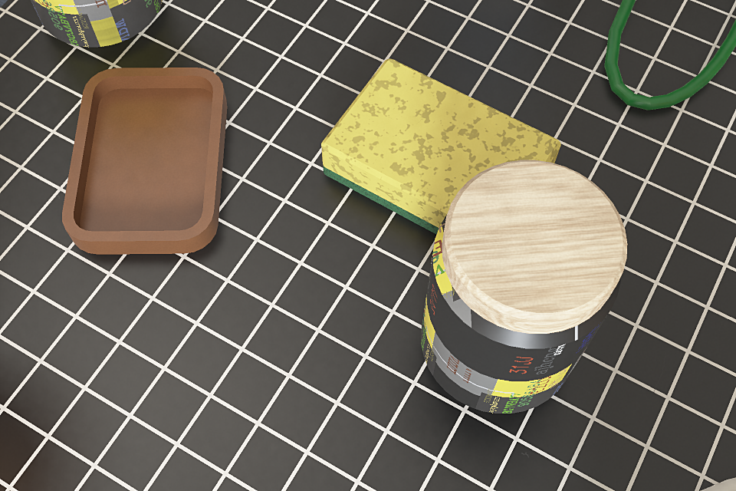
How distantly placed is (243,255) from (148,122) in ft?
0.293

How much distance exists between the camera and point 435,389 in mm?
375

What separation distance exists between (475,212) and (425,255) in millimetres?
109

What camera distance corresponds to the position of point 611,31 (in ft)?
1.508

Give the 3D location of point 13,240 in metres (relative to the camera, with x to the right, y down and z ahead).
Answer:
(-0.166, -0.002, 0.408)

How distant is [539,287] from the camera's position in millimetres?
285

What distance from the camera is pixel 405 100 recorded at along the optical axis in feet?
1.358

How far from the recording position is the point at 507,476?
1.176ft

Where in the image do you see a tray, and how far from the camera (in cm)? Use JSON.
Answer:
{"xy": [147, 162], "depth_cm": 42.4}

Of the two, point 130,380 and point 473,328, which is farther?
point 130,380

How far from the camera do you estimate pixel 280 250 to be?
1.331ft

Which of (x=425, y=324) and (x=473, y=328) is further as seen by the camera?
(x=425, y=324)

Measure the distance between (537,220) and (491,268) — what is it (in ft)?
0.081

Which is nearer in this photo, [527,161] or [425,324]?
[527,161]

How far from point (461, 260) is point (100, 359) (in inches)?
7.09

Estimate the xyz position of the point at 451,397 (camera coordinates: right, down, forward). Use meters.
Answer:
(0.036, 0.065, 0.374)

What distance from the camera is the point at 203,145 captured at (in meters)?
0.429

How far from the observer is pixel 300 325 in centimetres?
38.9
